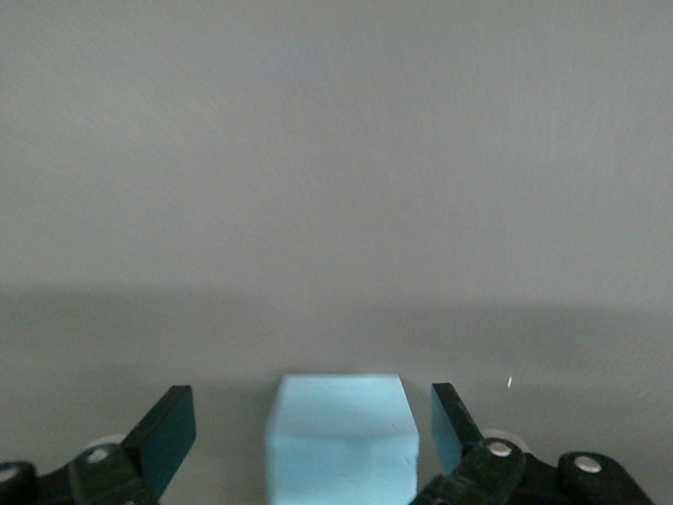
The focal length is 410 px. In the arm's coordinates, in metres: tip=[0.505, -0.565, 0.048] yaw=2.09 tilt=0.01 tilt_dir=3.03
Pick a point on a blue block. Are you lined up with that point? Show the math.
Blue block: pixel (343, 437)
Where the gripper would land: (320, 363)
Gap right in the picture ≈ 0.011 m
Gap up in the picture ≈ -0.012 m
Picture right, in the arm's axes = (cos(yaw), sin(yaw)) = (cos(2.09), sin(2.09)) = (-0.496, 0.868)
Picture up, in the arm's axes = (-sin(yaw), cos(yaw)) = (-0.868, -0.496)
Move = gap right × picture right + gap up × picture up = 0.011 × (-0.496, 0.868) + (-0.012) × (-0.868, -0.496) = (0.005, 0.015) m
Target = tip + move = (0.505, -0.565) + (0.005, 0.015) = (0.510, -0.550) m
Length of the move = √(0.005² + 0.015²) = 0.016 m
Lined up (within 0.02 m)? 0.016 < 0.02, so yes
